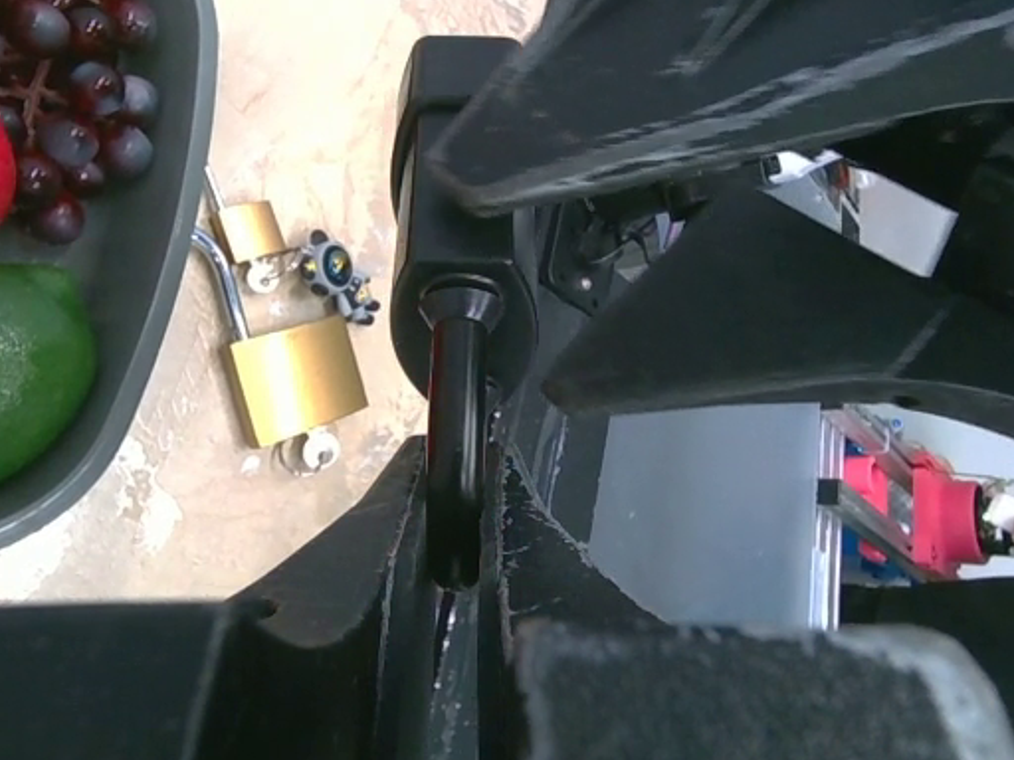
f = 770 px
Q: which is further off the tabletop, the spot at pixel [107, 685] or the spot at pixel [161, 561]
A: The spot at pixel [107, 685]
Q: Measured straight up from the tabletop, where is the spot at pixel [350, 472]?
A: 0.0 inches
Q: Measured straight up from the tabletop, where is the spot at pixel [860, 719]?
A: 12.7 inches
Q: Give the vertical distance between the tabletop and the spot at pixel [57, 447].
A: 1.9 inches
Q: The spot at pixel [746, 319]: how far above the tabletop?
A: 10.3 inches
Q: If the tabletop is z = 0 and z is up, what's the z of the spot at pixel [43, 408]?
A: 2.5 inches
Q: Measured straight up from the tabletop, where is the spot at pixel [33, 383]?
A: 2.6 inches
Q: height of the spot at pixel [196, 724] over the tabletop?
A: 11.9 inches
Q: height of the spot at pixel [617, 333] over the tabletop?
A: 9.2 inches
